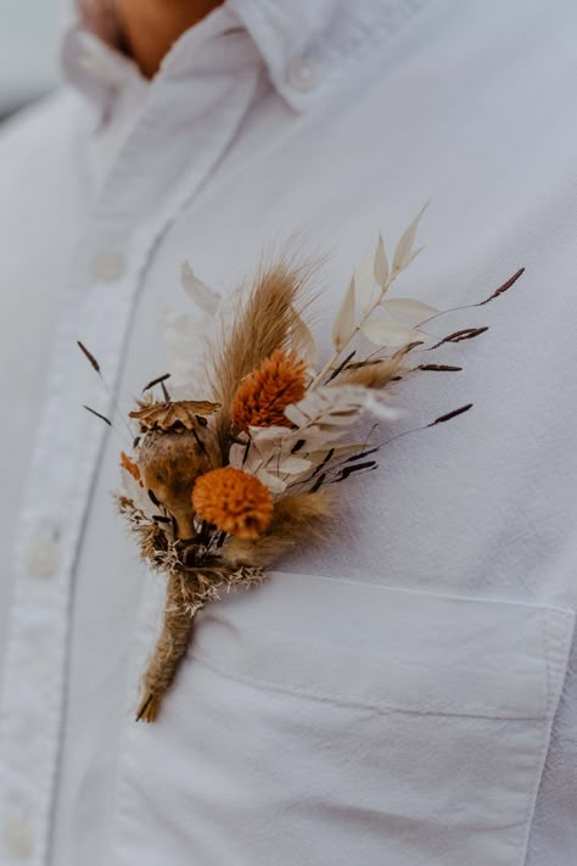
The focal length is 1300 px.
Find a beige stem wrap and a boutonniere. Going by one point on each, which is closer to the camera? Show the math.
Beige stem wrap: at (166, 652), depth: about 38.2 cm
Boutonniere: at (265, 431), depth: about 34.4 cm
Compare the depths: 34.4 < 38.2
Closer: boutonniere
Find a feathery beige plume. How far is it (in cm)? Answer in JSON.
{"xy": [259, 328], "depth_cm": 36.0}
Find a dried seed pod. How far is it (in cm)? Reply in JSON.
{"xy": [177, 469], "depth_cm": 34.7}
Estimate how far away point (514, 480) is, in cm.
36.4
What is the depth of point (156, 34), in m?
0.51
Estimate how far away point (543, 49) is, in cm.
42.9
